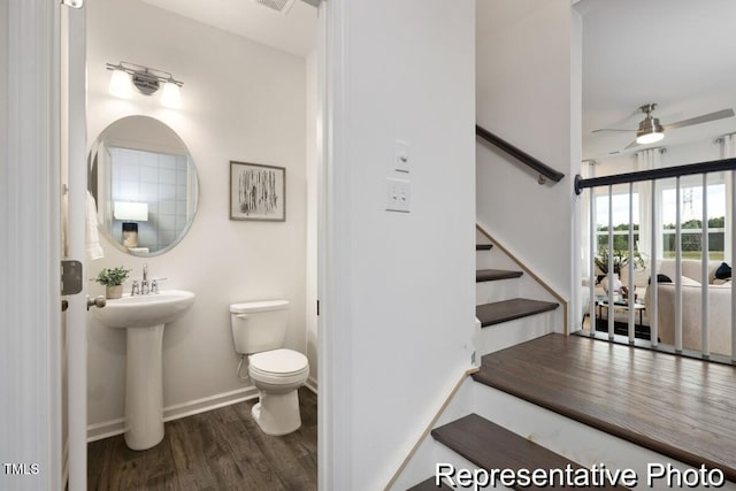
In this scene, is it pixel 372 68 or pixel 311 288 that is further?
pixel 311 288

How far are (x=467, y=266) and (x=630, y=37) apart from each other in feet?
9.41

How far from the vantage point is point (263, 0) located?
2215 millimetres

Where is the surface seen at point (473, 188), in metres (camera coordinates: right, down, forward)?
(0.51, -0.28, 1.62)

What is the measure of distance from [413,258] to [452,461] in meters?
0.83

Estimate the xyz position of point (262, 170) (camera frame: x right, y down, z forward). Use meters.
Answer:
(-0.85, -0.61, 2.71)

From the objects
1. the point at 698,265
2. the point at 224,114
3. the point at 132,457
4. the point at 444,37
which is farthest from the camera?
the point at 698,265

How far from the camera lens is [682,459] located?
0.98 meters

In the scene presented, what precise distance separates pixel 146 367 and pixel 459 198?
2070mm

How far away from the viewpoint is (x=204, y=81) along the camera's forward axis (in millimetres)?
2461

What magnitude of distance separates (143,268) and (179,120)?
1.07m

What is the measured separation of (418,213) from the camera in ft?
4.56

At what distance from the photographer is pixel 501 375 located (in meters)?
1.54

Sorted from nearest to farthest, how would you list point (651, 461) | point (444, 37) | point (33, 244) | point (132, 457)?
point (33, 244), point (651, 461), point (444, 37), point (132, 457)

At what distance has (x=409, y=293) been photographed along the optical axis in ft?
4.46

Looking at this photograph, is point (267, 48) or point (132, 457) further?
point (267, 48)

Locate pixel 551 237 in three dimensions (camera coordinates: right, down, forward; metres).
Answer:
(1.26, -0.06, 2.30)

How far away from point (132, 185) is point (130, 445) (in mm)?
1620

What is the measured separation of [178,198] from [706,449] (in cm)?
289

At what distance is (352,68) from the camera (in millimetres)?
1194

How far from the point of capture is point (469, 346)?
5.21 ft

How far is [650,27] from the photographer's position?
2.72 meters

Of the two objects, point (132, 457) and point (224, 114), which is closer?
point (132, 457)
